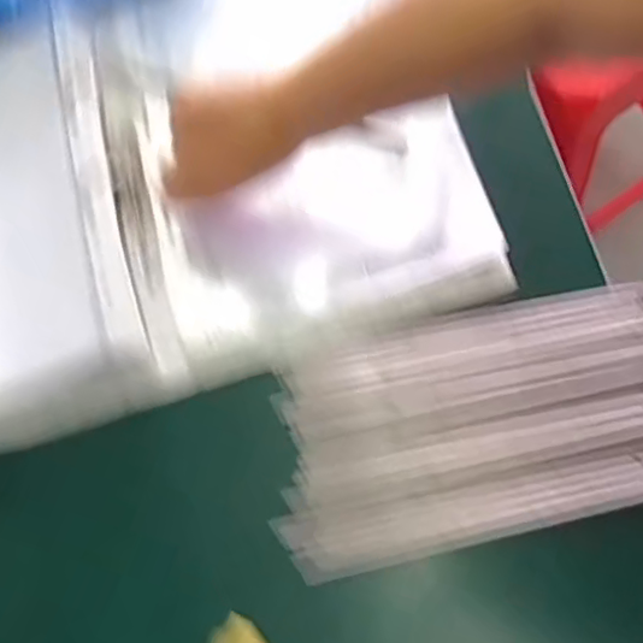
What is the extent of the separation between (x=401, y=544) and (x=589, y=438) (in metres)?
0.138

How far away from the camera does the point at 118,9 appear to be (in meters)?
0.631

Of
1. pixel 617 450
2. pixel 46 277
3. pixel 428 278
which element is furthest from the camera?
pixel 46 277

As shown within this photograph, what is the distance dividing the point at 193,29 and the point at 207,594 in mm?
443

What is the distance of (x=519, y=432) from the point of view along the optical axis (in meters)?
0.465

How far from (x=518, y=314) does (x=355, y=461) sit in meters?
0.149

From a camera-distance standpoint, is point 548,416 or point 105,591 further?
point 105,591

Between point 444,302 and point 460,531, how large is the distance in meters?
0.156

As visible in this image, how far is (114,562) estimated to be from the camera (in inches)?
21.53

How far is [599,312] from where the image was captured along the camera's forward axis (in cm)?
48.5

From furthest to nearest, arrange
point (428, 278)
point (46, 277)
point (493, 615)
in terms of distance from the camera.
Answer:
point (493, 615), point (46, 277), point (428, 278)

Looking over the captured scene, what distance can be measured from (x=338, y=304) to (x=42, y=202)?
0.234 meters

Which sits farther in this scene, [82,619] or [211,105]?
[82,619]

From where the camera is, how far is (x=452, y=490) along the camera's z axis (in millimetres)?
465

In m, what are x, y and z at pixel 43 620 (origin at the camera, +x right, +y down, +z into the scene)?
(-0.186, 0.203, 0.515)

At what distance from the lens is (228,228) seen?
0.570 m

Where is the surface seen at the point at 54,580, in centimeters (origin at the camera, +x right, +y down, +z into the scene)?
(-18.3, 18.1, 52.9)

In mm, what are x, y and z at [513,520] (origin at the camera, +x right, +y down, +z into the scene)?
(121, 126, 450)

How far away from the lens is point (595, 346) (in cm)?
47.6

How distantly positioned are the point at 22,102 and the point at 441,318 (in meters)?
0.347

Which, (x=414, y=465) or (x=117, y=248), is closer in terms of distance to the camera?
(x=414, y=465)

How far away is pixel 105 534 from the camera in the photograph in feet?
1.823

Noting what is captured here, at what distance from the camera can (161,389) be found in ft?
1.722
